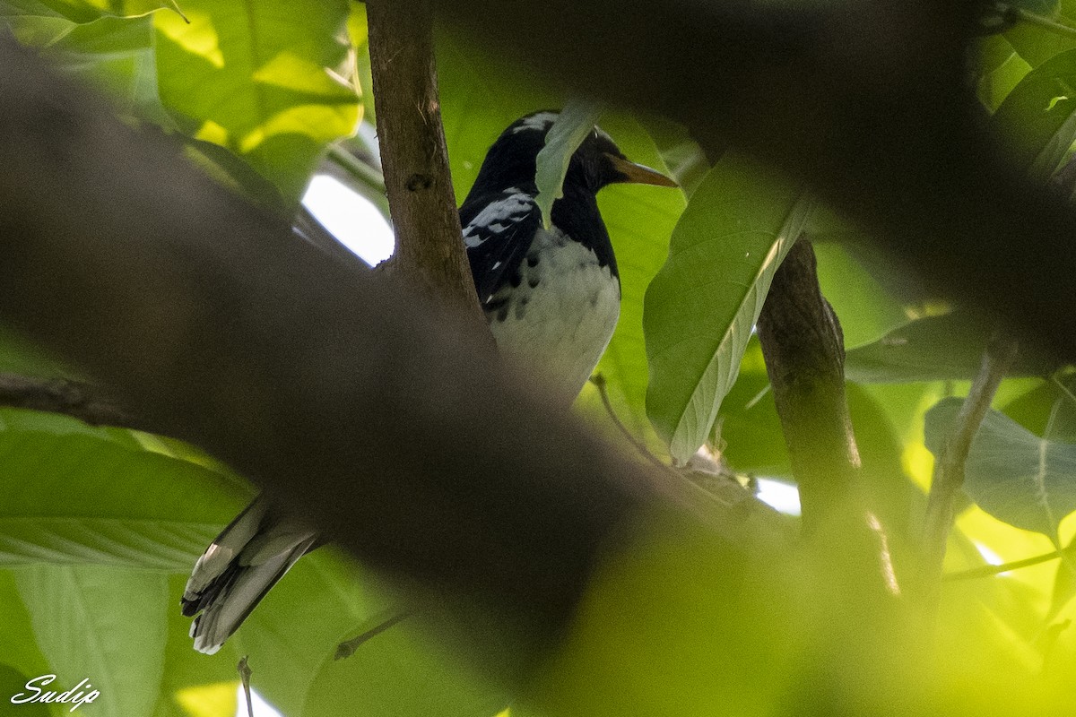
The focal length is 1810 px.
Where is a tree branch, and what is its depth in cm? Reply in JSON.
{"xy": [809, 384], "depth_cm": 55.1}
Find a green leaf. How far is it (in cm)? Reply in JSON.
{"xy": [715, 294], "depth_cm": 50.4}
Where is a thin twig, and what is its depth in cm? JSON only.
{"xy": [956, 465], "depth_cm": 51.6}
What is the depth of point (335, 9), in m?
0.65
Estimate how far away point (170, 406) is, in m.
0.35
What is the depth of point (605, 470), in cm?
37.7
